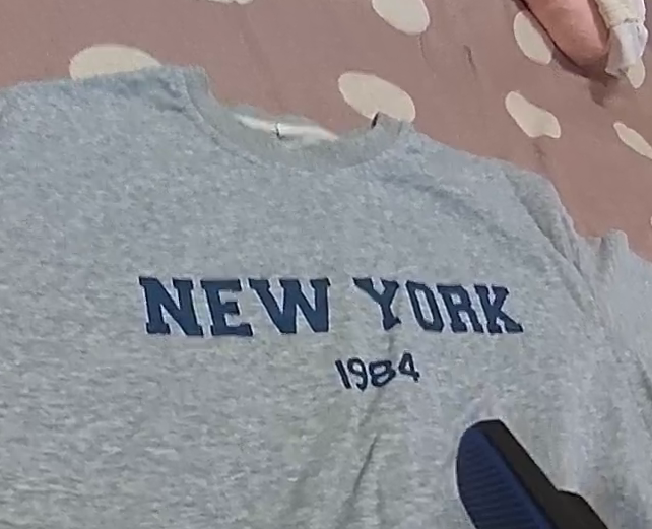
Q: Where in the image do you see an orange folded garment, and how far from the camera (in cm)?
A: This photo doesn't show any orange folded garment.
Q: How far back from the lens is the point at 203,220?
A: 31.6 cm.
